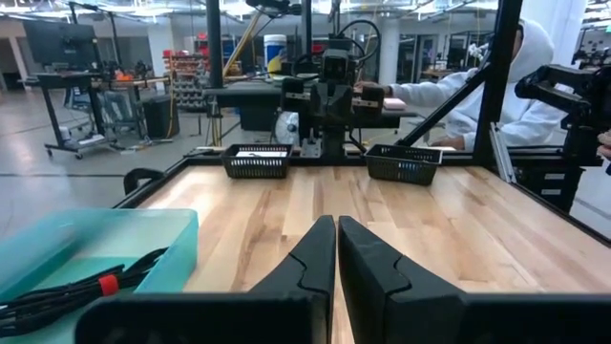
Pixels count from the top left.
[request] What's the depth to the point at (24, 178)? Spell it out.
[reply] Two thousand two hundred forty-six millimetres
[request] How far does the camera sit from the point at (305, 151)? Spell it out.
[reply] Five hundred ninety-four millimetres
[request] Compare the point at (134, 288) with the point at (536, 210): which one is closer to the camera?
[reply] The point at (134, 288)
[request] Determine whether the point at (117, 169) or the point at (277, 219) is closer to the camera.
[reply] The point at (277, 219)
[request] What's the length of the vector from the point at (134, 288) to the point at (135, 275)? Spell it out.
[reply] Eleven millimetres
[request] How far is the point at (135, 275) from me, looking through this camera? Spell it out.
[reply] Two hundred eighty-three millimetres
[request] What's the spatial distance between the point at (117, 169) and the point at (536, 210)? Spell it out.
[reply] Two thousand six hundred seventy-eight millimetres
